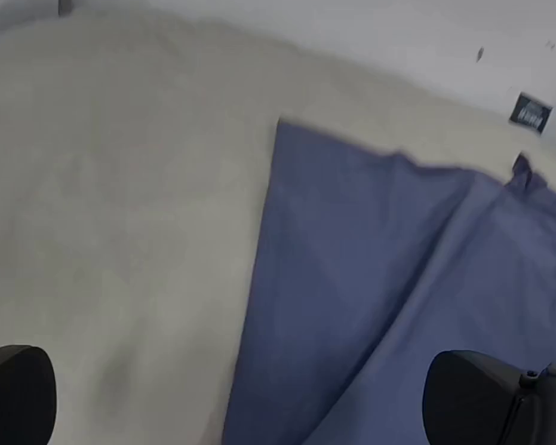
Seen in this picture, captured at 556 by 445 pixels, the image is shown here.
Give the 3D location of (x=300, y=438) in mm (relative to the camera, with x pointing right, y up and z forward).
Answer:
(17, -143, 198)

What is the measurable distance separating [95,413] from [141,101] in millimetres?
428

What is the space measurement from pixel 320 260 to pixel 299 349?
0.314 feet

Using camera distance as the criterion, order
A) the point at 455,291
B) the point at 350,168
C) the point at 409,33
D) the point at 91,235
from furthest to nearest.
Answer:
the point at 409,33 → the point at 350,168 → the point at 455,291 → the point at 91,235

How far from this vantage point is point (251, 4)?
98.6 centimetres

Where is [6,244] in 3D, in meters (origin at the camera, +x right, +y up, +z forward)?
(-0.230, -0.026, 0.229)

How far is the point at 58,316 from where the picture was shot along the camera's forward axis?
8.16 inches

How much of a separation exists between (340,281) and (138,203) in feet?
0.673

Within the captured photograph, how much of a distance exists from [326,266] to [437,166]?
0.342 metres

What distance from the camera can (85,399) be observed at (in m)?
0.176

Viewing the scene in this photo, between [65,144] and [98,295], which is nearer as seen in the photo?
[98,295]

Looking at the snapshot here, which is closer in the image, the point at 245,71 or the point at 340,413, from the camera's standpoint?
the point at 340,413

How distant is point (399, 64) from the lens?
104.1 cm

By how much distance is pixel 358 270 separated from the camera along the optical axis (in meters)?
0.322

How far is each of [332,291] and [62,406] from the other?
0.229 m

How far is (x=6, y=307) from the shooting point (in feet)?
0.640

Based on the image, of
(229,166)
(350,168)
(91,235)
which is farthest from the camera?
(350,168)

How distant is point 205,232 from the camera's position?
1.015 ft

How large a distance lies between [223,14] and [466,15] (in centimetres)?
84.4

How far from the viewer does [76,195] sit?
0.966 feet

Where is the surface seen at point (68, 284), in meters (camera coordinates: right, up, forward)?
(-0.160, -0.052, 0.229)

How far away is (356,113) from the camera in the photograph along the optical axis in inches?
25.47

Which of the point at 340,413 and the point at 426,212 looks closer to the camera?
the point at 340,413
